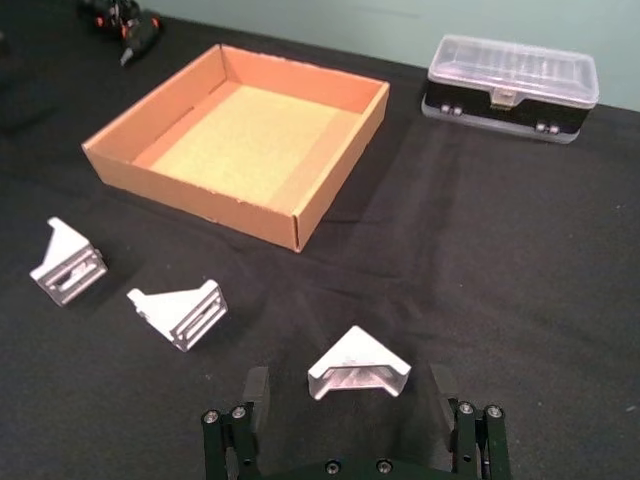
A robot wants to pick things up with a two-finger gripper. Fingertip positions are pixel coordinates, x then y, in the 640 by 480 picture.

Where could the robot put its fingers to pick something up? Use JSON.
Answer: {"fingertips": [[20, 313], [106, 234]]}

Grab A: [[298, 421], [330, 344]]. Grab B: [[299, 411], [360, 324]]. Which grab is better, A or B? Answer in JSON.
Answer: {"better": "B", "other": "slips"}

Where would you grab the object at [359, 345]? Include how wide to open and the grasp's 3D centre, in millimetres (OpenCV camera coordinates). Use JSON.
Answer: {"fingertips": [[344, 313], [373, 421]], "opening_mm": 70, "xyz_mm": [23, 75, 242]}

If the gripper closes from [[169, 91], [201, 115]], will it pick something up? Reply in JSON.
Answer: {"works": true}

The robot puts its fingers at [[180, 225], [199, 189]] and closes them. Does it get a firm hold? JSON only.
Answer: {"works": true}

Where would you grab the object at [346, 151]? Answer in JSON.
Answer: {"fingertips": [[313, 176], [358, 192]]}

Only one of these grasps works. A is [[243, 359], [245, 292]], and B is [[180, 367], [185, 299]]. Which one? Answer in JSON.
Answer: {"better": "B", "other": "slips"}

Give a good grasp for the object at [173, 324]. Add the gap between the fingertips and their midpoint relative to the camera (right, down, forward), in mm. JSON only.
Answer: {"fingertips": [[122, 331], [242, 321]], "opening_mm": 77, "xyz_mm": [-89, 56, 256]}

